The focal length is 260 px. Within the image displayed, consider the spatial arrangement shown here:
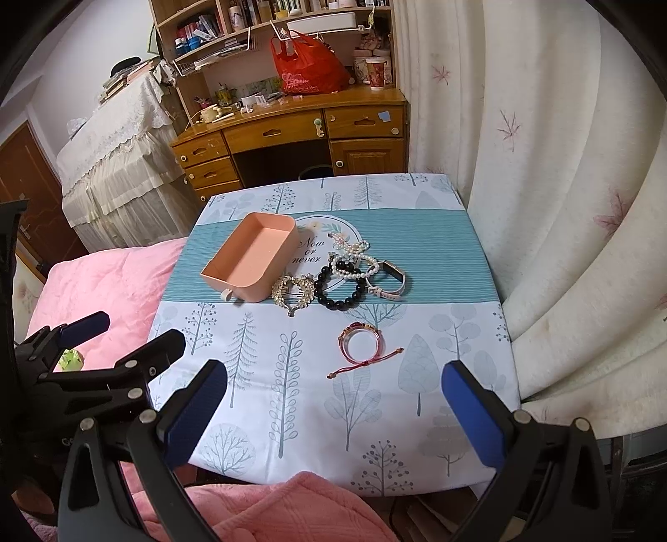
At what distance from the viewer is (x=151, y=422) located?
0.060 meters

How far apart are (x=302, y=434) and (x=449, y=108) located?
2.604 feet

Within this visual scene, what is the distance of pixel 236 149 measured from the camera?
3.442 feet

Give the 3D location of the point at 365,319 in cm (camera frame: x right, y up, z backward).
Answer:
(4.6, -5.0, -38.4)

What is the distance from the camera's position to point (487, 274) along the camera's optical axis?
0.395 meters

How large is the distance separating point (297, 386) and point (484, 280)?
351 mm

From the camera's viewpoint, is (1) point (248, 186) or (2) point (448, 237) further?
(1) point (248, 186)

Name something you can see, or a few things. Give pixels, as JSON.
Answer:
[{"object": "red cord bracelet", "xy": [362, 341]}]

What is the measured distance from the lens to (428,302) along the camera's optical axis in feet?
1.261

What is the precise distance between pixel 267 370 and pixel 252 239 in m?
0.284

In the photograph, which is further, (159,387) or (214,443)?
(159,387)

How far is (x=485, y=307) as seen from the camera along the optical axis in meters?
0.361

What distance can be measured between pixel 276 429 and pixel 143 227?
170.4 cm

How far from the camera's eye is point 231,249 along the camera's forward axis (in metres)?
0.481

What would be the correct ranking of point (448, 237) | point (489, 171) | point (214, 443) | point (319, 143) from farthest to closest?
point (319, 143) → point (448, 237) → point (489, 171) → point (214, 443)

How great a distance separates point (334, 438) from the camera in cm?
29.2

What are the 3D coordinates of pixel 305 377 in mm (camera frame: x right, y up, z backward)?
(-42, -128, -345)

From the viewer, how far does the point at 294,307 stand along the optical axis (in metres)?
0.410
